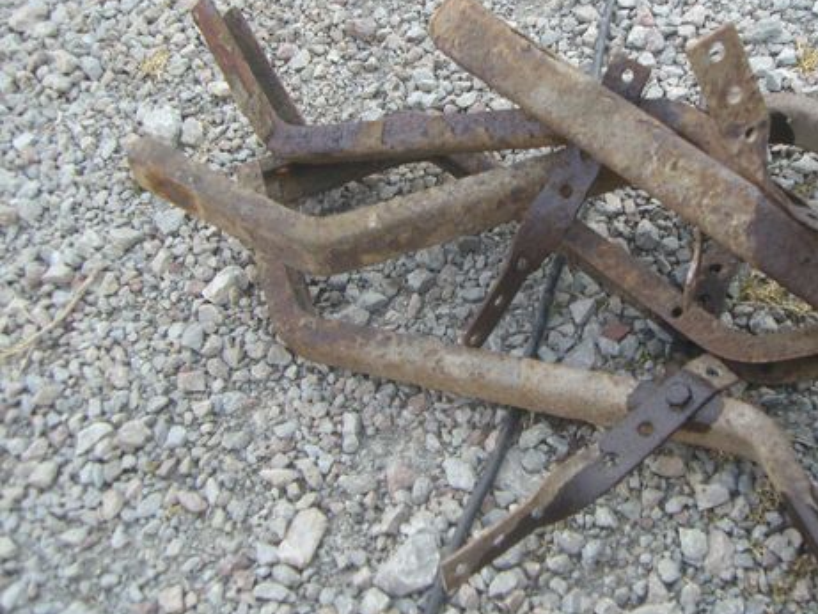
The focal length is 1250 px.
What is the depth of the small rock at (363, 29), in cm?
149.7
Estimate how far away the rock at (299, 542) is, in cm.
105.8
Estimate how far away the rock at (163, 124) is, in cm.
142.4
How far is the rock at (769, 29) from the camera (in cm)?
149.4
